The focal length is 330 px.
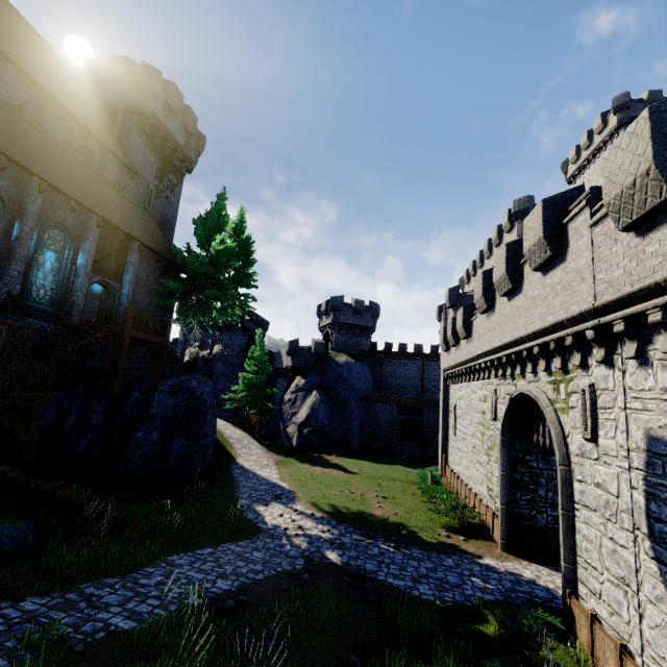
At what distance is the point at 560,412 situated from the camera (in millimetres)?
10281

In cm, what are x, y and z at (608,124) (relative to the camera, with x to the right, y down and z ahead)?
(3031, -2307, 3681)

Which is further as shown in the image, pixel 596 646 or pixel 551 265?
pixel 551 265

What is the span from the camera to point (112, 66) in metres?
24.2

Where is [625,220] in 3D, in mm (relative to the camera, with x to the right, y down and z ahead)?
(5944, -2299, 6781)

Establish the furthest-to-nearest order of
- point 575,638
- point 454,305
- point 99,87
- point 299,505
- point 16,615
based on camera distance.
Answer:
point 454,305 → point 99,87 → point 299,505 → point 575,638 → point 16,615

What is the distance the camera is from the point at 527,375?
12.7m

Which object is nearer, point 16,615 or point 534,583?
point 16,615

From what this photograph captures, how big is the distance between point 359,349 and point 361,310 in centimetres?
496

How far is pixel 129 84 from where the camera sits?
24.3m

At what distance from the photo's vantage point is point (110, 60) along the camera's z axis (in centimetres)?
2428

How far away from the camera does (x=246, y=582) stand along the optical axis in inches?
363

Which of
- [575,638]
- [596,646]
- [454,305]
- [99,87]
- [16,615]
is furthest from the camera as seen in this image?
[454,305]

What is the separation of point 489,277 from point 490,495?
1044 centimetres

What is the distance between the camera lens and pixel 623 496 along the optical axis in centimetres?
748

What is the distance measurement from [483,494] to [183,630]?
15.6 meters

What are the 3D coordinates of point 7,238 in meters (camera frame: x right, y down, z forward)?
(-13.23, -3.87, 13.55)

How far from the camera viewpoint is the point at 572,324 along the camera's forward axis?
30.0 feet

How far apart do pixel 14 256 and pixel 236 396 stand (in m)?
24.7

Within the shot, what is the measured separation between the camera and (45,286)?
50.0ft

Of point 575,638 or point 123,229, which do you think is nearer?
point 575,638

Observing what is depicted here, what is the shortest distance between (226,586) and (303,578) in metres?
2.37

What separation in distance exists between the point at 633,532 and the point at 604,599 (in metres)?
2.17
